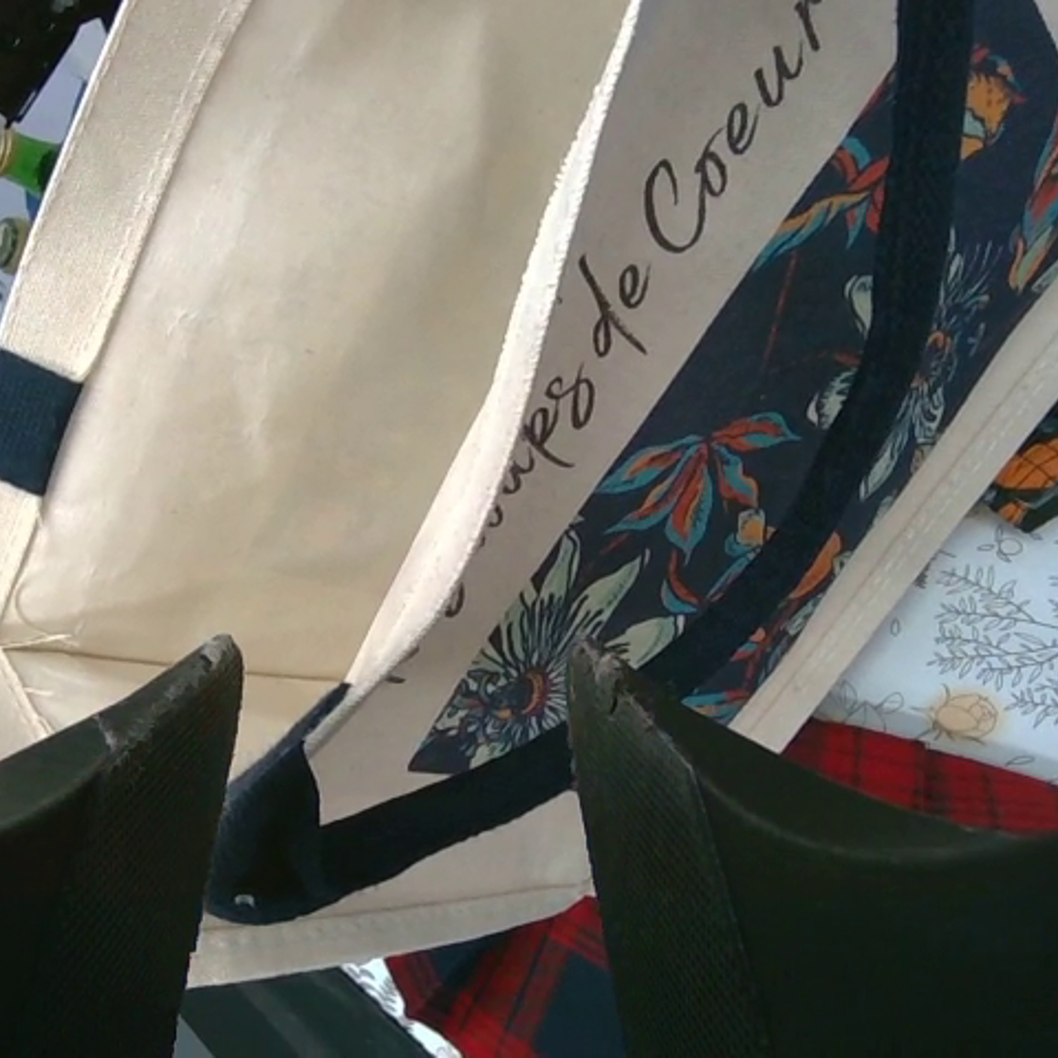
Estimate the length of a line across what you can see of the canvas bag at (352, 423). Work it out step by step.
Actual size ≈ 16.8 cm
Endpoints: (14, 299), (579, 507)
Apparent size = √((579 − 14)² + (507 − 299)²) = 602 px
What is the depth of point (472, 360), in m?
0.325
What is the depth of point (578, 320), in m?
0.188
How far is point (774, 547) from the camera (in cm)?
25.7
